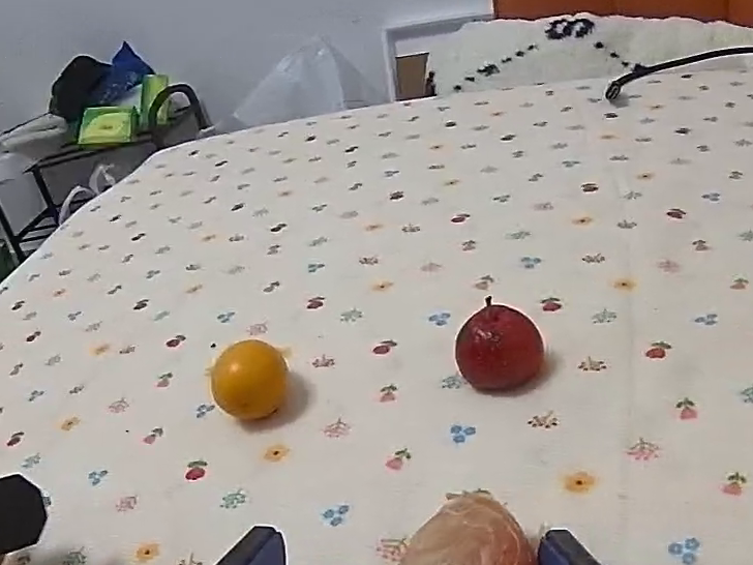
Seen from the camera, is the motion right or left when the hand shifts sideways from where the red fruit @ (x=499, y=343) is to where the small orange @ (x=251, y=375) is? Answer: Left.
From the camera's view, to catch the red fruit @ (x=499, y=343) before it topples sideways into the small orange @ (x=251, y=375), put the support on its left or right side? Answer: Left.
